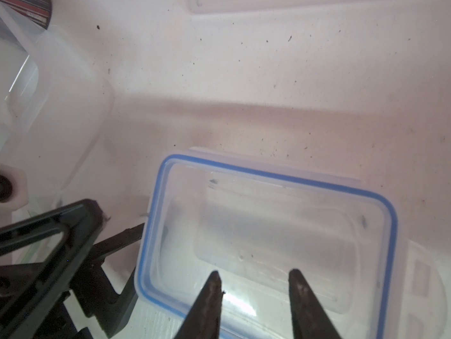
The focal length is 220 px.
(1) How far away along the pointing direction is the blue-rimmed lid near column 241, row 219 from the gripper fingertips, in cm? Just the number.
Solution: 7.2
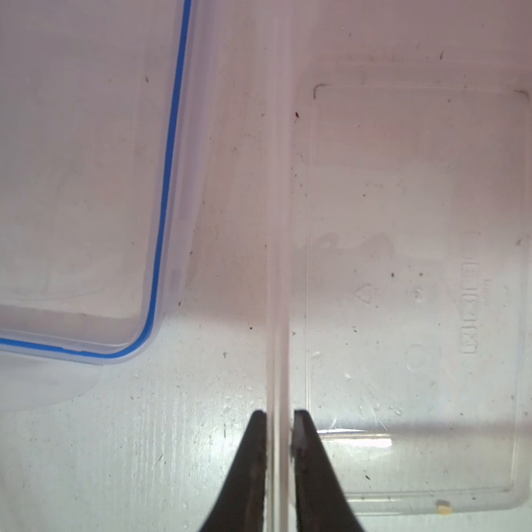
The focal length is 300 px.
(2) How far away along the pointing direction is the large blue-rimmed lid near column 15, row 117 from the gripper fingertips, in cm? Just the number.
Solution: 9.1
